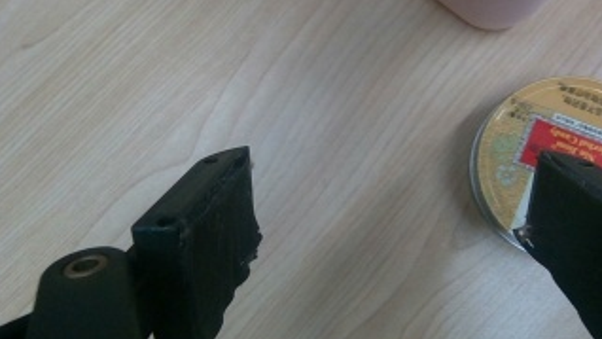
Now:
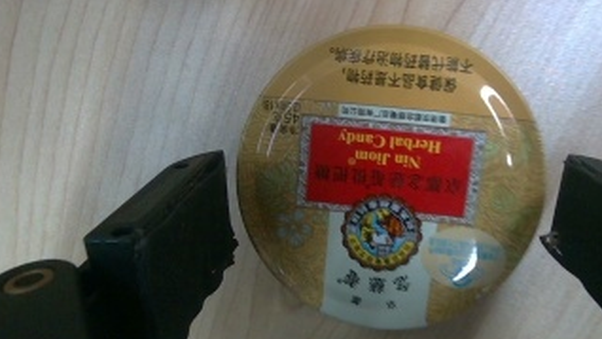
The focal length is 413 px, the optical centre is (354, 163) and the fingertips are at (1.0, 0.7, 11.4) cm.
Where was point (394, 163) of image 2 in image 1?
[579, 154]
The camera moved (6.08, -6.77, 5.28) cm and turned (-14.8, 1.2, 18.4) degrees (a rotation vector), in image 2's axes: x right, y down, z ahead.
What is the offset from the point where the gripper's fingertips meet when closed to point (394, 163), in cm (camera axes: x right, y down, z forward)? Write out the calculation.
Match in image 1: (579, 154)
Lens distortion: small
Corrected for the turn = (579, 154) rotated by (14.8, -1.2, -18.4) degrees = (549, -28)
Disparity in y = -28 − 163 = -191 px
Pixels from centre = -28 − 163 = -191 px
Depth = (focal length × move down − pixels from centre × move ahead) / disparity = (413 × (-6.77) − (-191) × 5.28) / (-191) = (-2796.01 − (-1008.48)) / (-191) = -1787.53 / (-191) = 9.4 cm
Right of the camera = (x − centre x) × depth / focal length = (394 − 354) × 9.4 / 413 = 0.9 cm
Down from the camera = (y − centre y) × depth / focal length = (163 − 163) × 9.4 / 413 = 0.0 cm
Offset = (right, down, depth) − fingertips = (0.9, 0.0, 9.4) − (1.0, 0.7, 11.4) = (-0.1, -0.7, -2.0) cm
Between the fingers? maybe
